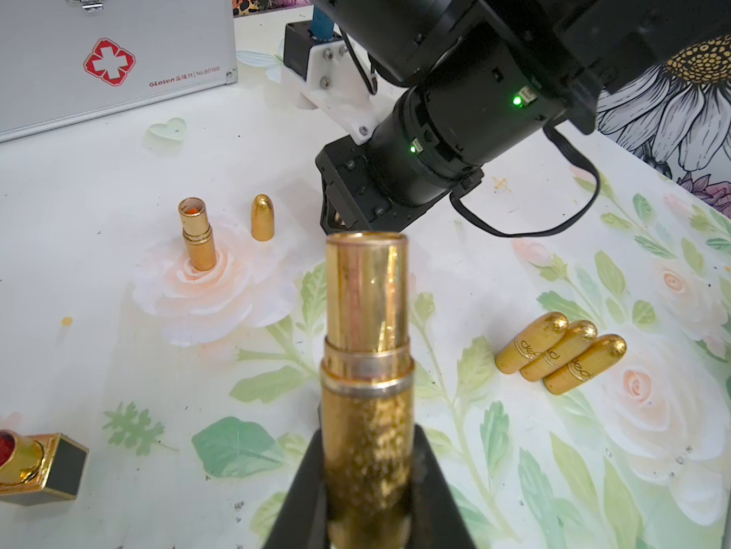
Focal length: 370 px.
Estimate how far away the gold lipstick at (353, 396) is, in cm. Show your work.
Physical size ≈ 1.7 cm
Edges: (321, 396), (412, 397)
Apparent size = √((412 − 321)² + (397 − 396)²) = 91 px
Depth = focal length × physical size ÷ apparent size = 370 × 1.7 ÷ 91 = 6.9 cm
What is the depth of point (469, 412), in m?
0.264
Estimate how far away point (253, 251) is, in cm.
30.4
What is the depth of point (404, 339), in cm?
6.9
